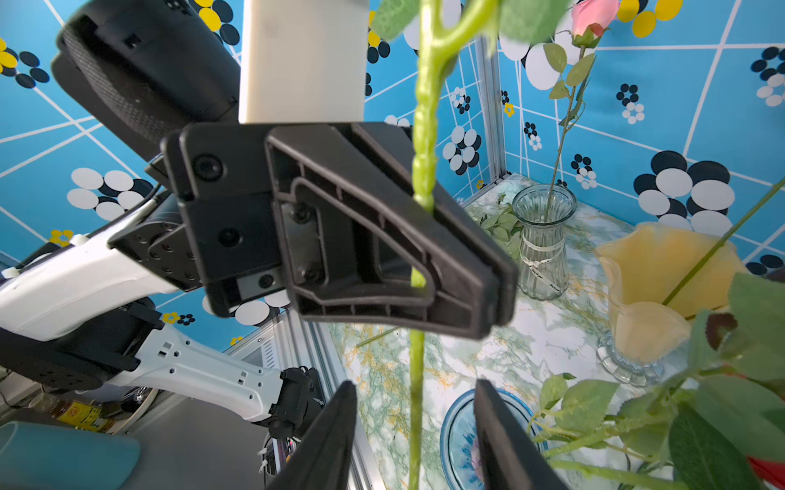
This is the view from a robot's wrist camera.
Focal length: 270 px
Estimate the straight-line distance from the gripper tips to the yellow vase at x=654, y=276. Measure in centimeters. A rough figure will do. 43
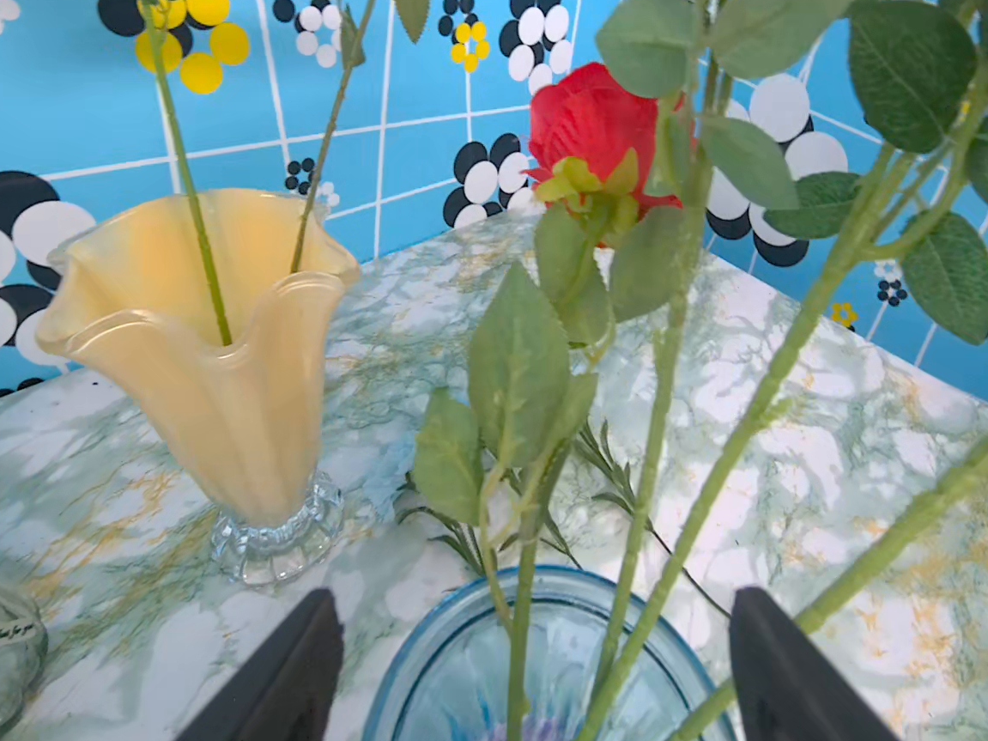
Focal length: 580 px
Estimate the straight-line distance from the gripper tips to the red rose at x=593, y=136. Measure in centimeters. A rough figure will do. 17
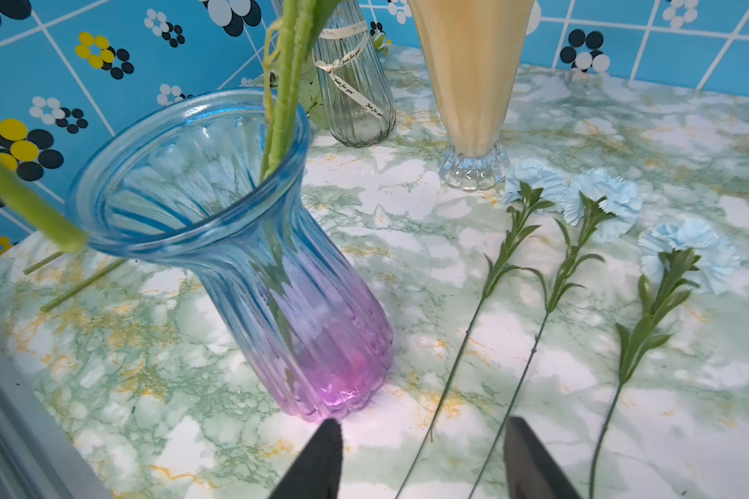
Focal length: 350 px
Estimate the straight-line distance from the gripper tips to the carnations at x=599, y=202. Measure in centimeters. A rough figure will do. 32
